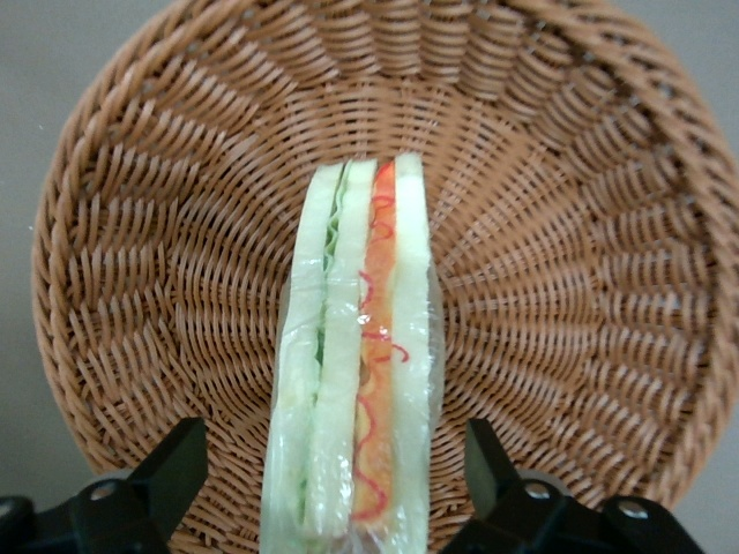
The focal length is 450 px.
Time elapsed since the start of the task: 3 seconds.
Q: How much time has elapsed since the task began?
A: 3 seconds have elapsed since the task began.
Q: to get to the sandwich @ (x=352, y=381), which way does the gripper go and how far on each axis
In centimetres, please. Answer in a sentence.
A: The hand-frame displacement from the fingertips to the sandwich @ (x=352, y=381) is 0.6 cm to the right, 2.6 cm up and 2.2 cm back.
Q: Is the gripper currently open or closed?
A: It is open.
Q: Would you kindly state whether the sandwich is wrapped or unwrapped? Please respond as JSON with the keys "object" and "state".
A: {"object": "sandwich", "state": "wrapped"}
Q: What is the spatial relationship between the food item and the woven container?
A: The sandwich is in the basket.
